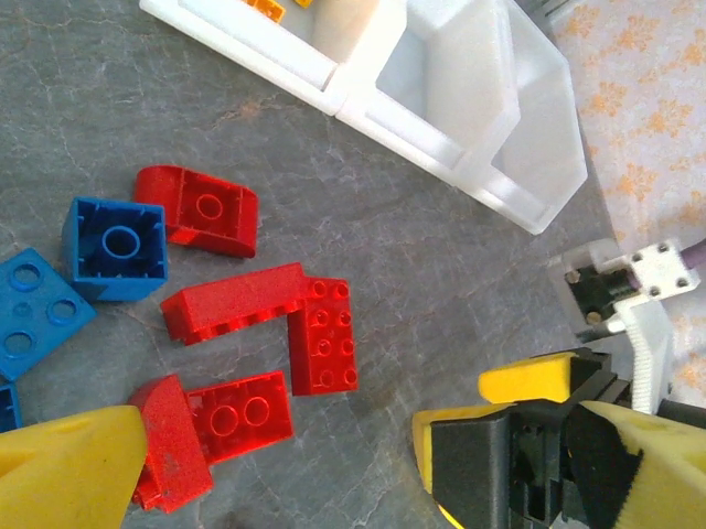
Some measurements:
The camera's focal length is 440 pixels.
**Question:** distance from camera to the spot at (243, 304) (centimetres)?
**Answer:** 19.9cm.

**Question:** Tell me how far into the scene the spot at (164, 328) sits, measured from the camera. Report lengths in centimetres.
**Answer:** 20.4cm.

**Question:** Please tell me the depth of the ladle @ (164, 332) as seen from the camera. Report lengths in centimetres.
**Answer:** Ladle not visible.

